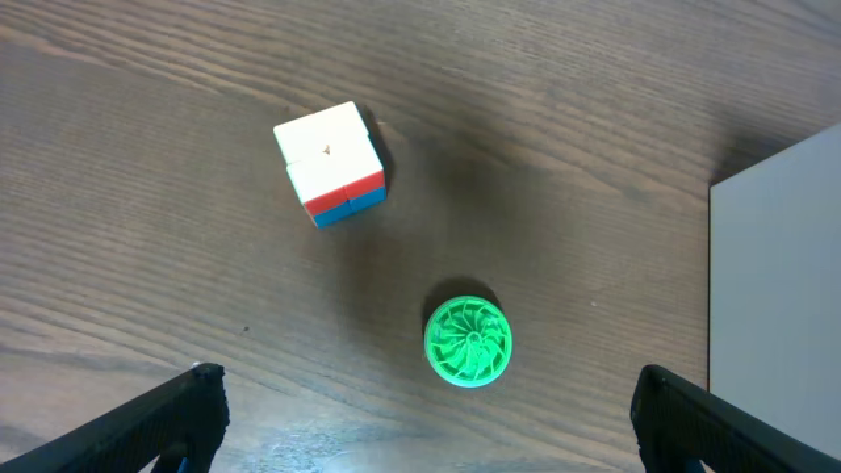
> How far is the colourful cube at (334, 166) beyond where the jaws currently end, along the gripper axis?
15.9 cm.
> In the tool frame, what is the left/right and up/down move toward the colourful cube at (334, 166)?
Left: 4.9 cm and up: 0.3 cm.
